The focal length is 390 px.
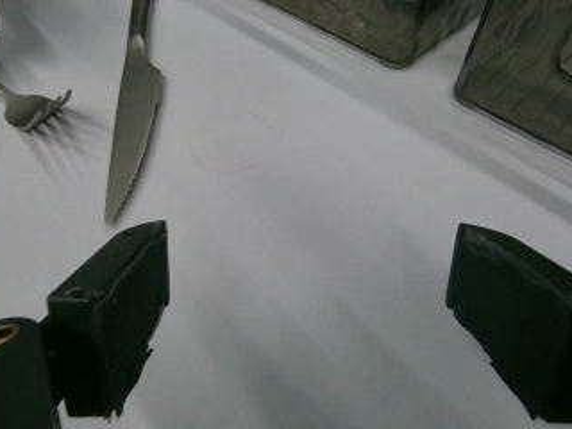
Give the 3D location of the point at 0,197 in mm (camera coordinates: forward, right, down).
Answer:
(164, -126, -8)

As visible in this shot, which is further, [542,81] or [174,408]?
[542,81]

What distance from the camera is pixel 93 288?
6.4cm

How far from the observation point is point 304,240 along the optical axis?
150mm

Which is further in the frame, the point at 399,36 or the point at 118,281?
the point at 399,36

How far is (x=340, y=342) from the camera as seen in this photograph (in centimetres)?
12.8

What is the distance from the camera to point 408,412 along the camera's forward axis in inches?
4.56

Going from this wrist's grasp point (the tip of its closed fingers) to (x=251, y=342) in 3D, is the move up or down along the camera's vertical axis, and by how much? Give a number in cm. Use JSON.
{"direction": "down", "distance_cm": 3.4}

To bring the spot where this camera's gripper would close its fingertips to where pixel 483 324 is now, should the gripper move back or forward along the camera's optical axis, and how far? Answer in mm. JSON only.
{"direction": "back", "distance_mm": 26}

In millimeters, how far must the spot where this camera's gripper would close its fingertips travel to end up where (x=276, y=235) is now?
39

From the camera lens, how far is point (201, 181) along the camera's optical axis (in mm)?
167

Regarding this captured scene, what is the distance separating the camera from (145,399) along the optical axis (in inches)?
4.66

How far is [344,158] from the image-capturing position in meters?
0.173

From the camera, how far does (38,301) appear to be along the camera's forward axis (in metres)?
0.137

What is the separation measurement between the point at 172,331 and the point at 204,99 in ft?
0.393

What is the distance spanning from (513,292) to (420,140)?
113 mm

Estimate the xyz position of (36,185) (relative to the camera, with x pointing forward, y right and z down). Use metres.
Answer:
(0.168, -0.112, -0.013)

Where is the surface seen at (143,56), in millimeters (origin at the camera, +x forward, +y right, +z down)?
(215, -80, -89)

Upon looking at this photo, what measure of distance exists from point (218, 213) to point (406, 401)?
0.308 feet

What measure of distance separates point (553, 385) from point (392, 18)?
0.566ft

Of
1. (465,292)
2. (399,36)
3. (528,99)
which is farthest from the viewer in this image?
(399,36)

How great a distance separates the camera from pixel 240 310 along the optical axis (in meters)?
0.134

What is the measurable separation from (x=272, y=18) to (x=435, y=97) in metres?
0.113

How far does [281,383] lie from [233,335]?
2.2 cm

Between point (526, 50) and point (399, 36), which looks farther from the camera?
point (399, 36)

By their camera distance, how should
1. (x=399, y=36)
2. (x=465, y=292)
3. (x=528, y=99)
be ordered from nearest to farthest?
1. (x=465, y=292)
2. (x=528, y=99)
3. (x=399, y=36)

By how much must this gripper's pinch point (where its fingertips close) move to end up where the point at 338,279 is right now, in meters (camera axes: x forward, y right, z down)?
(0.028, 0.015, 0.015)
